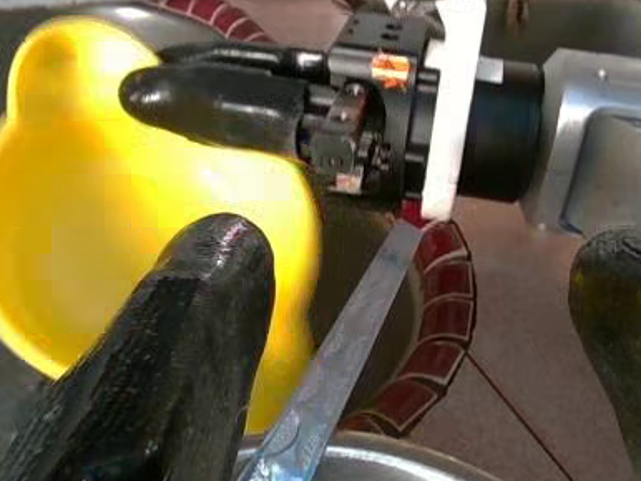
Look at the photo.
Query: Distance of the point at x=102, y=407 from camera < 0.1 metres? Answer yes or no.
Result: Yes.
Query: distance camera the point at x=450, y=470
Result: 0.15 metres.
Query: how much deeper in the frame is the point at x=25, y=62 than the point at x=311, y=446
Result: 0.08 metres.
Query: How far off is the point at x=160, y=286 from whoever took this picture?
Result: 0.08 metres.
Query: What's the distance from my viewpoint to the point at x=500, y=427?
Result: 0.19 metres.
Query: camera to the point at x=337, y=442 distance pls
Result: 0.15 metres.
